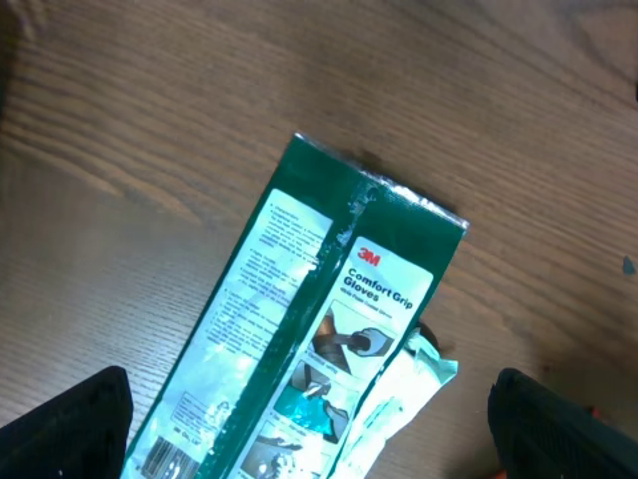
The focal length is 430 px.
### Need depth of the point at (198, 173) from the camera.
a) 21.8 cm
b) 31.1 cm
b) 31.1 cm

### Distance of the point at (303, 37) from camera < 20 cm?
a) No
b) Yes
a) No

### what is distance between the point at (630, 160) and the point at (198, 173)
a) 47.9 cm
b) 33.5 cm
b) 33.5 cm

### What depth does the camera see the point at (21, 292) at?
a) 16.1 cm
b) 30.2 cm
b) 30.2 cm

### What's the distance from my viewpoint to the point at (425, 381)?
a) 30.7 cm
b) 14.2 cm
a) 30.7 cm

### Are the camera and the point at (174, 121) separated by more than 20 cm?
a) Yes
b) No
a) Yes

